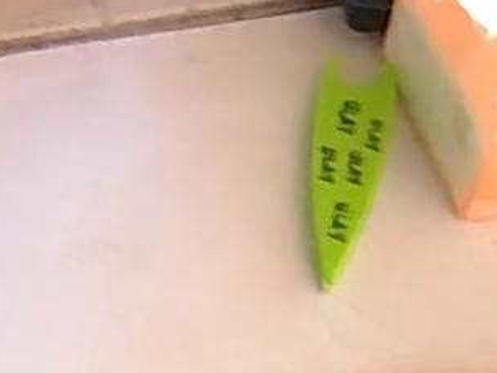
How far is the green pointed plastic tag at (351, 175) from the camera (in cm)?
39.7
